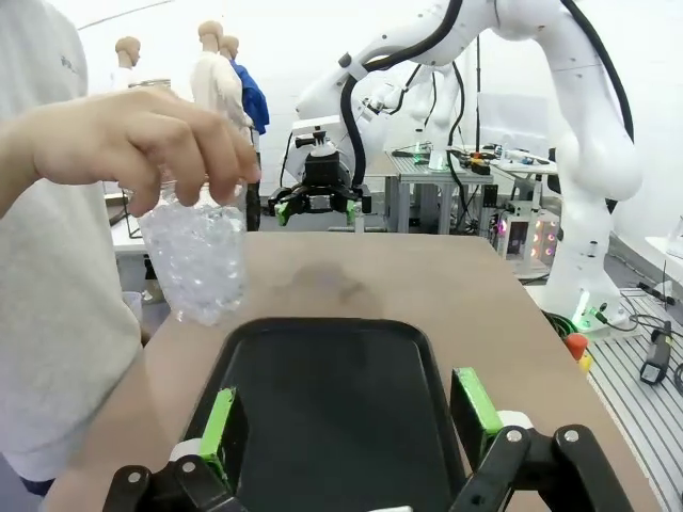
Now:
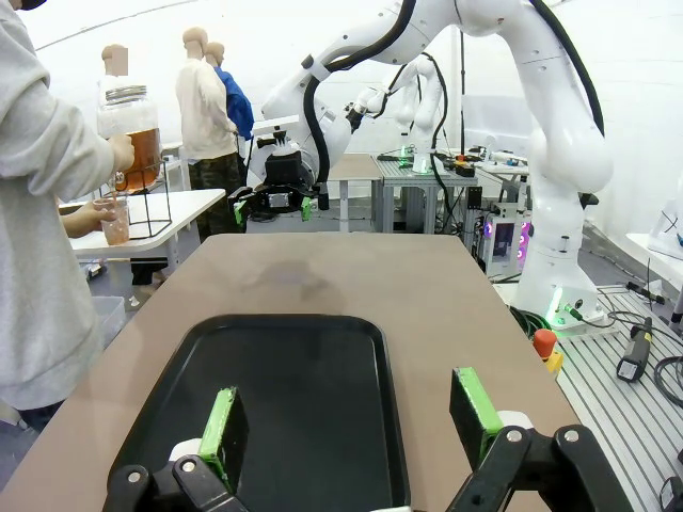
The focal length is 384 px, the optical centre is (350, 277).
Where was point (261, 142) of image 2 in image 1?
[300, 142]
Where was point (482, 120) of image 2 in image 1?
[499, 118]
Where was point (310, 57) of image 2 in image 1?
[347, 55]
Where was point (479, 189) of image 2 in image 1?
[495, 187]
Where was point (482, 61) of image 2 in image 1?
[496, 58]
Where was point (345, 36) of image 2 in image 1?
[384, 36]
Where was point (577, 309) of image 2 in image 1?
[602, 313]
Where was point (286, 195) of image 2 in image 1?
[328, 197]
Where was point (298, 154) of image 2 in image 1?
[337, 154]
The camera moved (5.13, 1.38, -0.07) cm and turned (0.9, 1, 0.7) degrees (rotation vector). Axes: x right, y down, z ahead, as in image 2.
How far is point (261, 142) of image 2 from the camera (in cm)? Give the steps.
Match in image 1: (300, 142)
Lens distortion: too large to triangulate
Depth by eye ≈ 59.4 cm
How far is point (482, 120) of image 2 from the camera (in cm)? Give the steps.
Match in image 1: (499, 118)
Lens distortion: too large to triangulate
Depth by eye ≈ 224.8 cm
